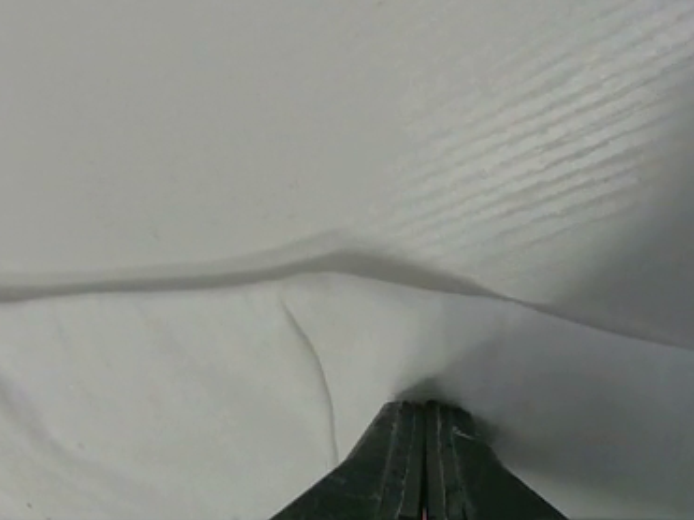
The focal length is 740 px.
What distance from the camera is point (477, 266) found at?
0.130m

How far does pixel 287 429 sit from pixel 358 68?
0.268ft

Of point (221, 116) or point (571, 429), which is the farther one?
point (221, 116)

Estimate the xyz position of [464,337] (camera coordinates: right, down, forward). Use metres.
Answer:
(0.021, 0.014, 0.131)

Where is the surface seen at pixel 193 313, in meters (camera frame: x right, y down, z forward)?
(-0.035, 0.012, 0.174)

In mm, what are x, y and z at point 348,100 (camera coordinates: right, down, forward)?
(1, -29, 134)

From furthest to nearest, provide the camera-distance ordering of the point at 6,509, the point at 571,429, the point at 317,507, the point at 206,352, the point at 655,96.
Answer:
the point at 6,509
the point at 206,352
the point at 571,429
the point at 655,96
the point at 317,507

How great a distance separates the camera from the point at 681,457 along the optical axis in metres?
0.119

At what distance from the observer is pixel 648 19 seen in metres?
0.101

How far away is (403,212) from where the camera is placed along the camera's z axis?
0.445 ft

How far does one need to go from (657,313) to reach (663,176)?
0.88 inches

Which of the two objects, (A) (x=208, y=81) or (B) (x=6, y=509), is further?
(B) (x=6, y=509)

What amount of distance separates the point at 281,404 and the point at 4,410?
0.109 m

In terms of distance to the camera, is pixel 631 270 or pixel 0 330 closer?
pixel 631 270

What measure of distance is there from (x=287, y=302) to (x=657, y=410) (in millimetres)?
76

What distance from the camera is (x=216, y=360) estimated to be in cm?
17.3

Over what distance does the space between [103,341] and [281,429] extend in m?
0.058

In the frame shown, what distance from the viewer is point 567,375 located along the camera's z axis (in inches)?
4.92

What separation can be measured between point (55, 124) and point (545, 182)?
12.3 cm

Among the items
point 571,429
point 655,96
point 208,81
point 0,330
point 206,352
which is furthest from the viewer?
point 0,330

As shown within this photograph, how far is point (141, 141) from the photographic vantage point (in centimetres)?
16.9

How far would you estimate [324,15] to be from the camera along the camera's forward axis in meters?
0.131

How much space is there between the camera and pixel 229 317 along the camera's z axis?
6.54 inches
